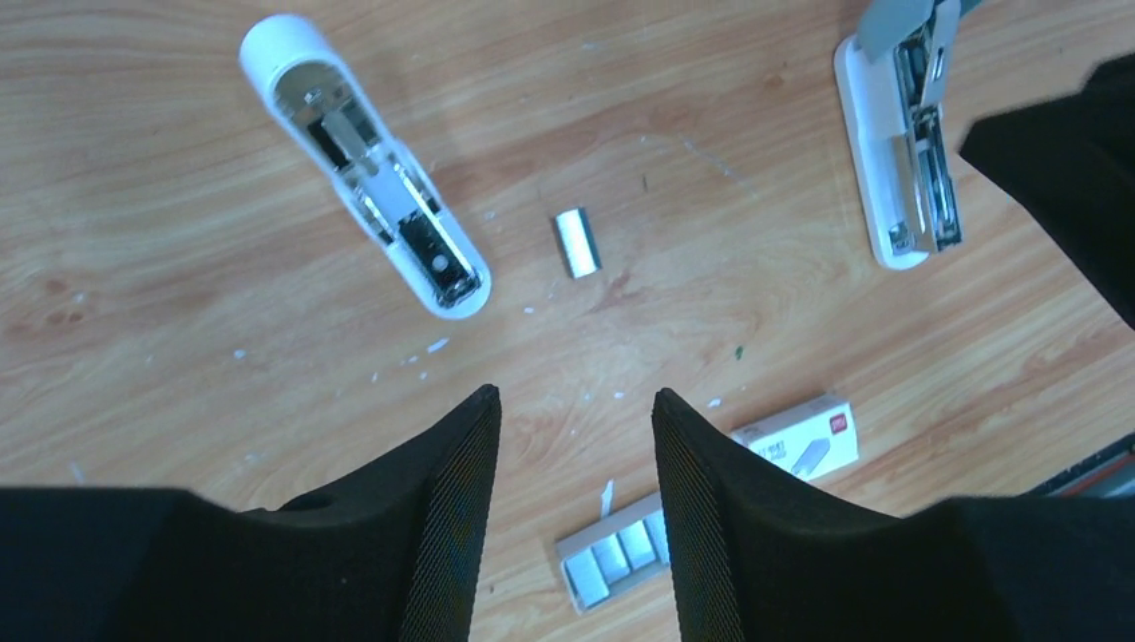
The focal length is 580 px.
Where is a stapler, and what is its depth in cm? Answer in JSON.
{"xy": [317, 103], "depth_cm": 14.9}
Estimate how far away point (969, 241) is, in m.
0.28
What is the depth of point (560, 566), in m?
0.26
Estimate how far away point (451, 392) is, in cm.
23.1
